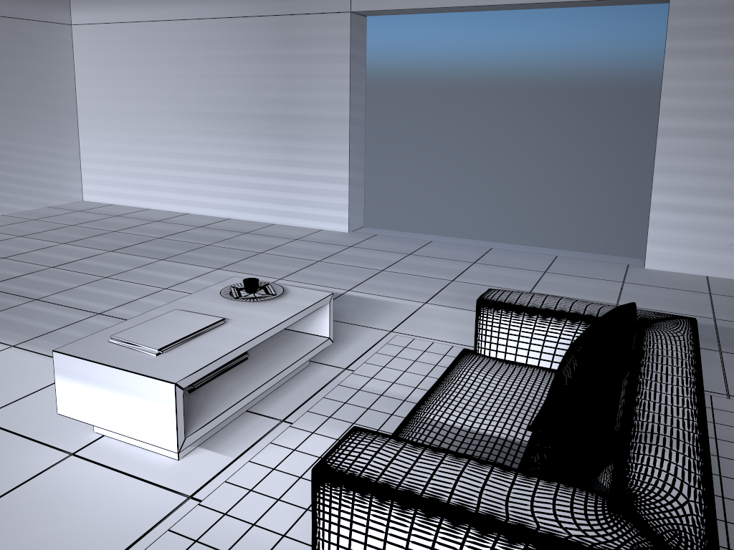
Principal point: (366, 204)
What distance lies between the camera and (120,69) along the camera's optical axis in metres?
7.62

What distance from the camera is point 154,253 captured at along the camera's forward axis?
5.63m

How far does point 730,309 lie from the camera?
172 inches

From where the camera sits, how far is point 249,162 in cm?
700

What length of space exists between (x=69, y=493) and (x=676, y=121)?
16.0 feet

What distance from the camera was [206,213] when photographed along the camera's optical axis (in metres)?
7.38

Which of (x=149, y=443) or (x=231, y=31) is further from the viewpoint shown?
(x=231, y=31)

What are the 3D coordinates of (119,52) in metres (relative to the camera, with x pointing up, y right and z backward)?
(1.83, -2.97, -7.59)

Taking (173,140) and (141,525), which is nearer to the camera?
(141,525)

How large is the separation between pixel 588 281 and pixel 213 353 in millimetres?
3397

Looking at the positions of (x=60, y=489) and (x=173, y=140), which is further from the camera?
(x=173, y=140)

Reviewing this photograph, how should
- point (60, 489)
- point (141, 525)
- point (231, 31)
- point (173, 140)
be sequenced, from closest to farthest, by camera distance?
1. point (141, 525)
2. point (60, 489)
3. point (231, 31)
4. point (173, 140)

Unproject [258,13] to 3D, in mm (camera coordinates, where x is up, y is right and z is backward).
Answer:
(2022, -1145, -6661)

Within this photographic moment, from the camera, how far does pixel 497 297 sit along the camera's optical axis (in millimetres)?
2815

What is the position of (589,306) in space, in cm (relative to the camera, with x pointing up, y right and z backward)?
(-43, 95, -270)

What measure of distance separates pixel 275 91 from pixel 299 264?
7.31 feet

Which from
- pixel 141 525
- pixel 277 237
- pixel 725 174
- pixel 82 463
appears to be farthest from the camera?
pixel 277 237

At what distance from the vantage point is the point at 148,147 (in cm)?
761

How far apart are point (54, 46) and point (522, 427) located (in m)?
7.48

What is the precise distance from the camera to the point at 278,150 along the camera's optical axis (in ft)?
22.3

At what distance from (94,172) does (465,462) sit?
759 cm

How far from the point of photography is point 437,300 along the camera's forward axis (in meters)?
4.48

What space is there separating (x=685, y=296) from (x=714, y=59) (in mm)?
1862
